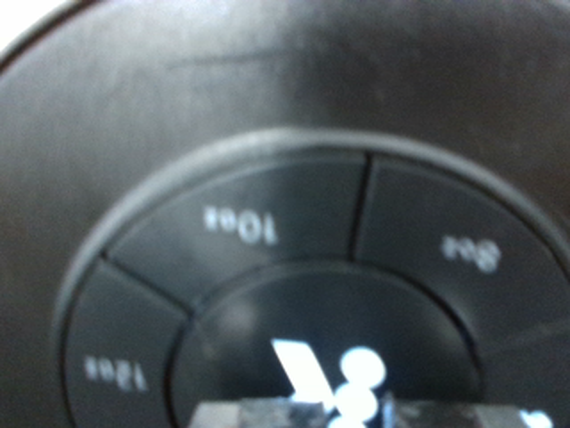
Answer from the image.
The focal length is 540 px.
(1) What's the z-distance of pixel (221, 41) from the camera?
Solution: about 5.5 cm
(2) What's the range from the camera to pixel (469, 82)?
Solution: about 5.6 cm
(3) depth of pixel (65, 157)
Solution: about 6.0 cm
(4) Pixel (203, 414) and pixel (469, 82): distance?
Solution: about 4.6 cm
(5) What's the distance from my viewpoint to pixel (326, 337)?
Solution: about 6.7 cm
